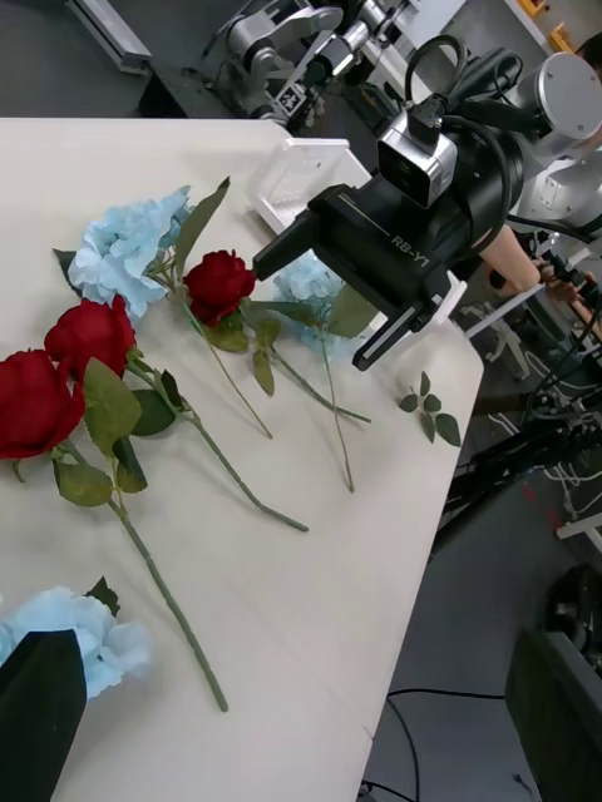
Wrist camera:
1. Let's figure out how wide the rose located at (218, 285) is. A rough figure will do.
8 centimetres
2. Which is closest to the camera between the long stem located at (195, 323) and the green stem located at (72, 449)?
the green stem
